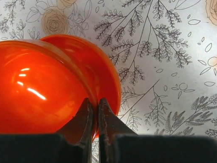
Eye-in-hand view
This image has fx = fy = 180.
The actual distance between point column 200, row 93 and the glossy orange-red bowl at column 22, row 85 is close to 7.0 inches.
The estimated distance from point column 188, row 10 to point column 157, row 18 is 1.1 inches.
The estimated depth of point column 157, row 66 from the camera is 7.8 inches.
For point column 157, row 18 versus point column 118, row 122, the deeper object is point column 157, row 18.
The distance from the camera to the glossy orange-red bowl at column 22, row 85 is 6.6 inches.
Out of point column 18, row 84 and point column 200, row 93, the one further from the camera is point column 200, row 93.
